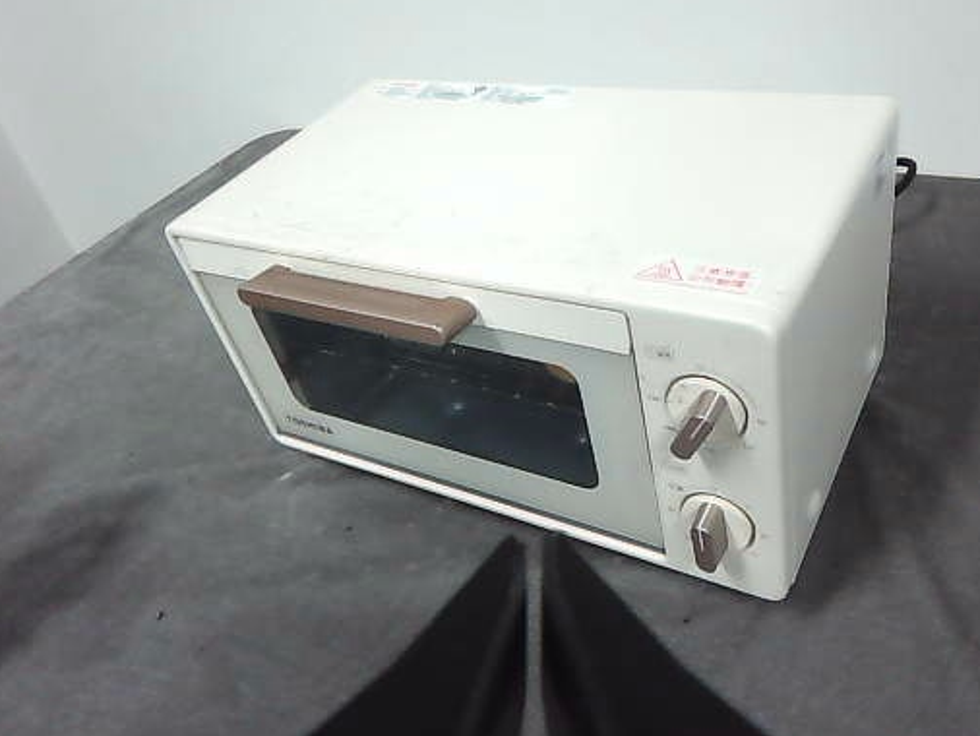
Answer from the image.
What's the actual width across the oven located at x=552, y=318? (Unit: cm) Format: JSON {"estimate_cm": 27}
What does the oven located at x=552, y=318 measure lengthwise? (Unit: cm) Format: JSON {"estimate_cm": 42}
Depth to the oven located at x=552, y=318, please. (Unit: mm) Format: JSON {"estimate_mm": 395}
